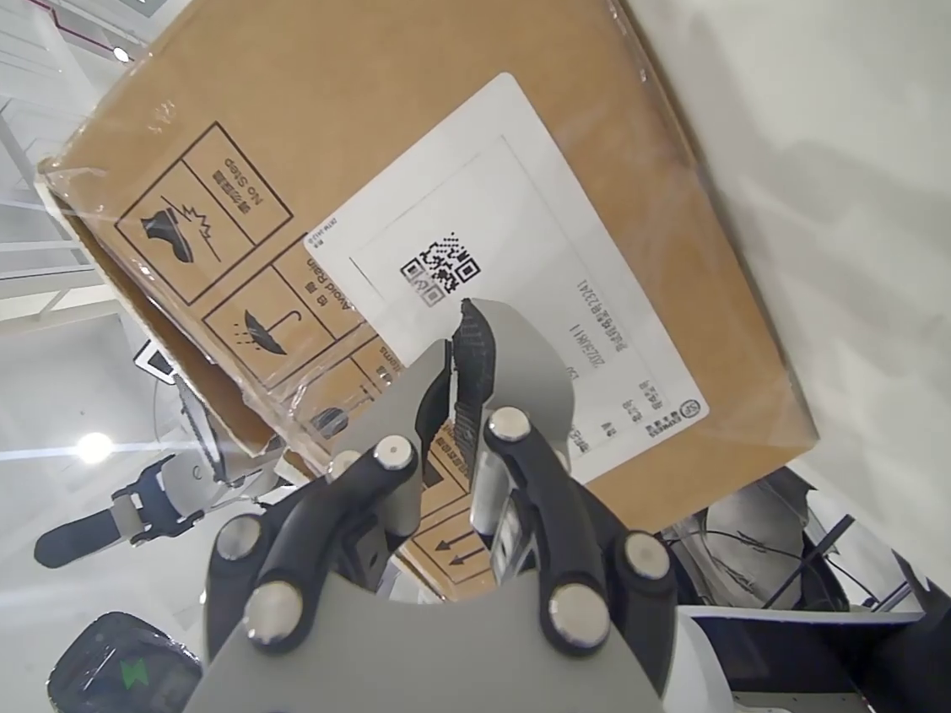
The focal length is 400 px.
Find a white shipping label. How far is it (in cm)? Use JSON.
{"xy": [524, 244], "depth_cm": 12.6}
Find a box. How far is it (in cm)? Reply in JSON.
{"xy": [391, 115], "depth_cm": 11.4}
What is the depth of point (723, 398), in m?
0.14
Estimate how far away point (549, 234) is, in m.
0.12
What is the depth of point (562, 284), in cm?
13.0
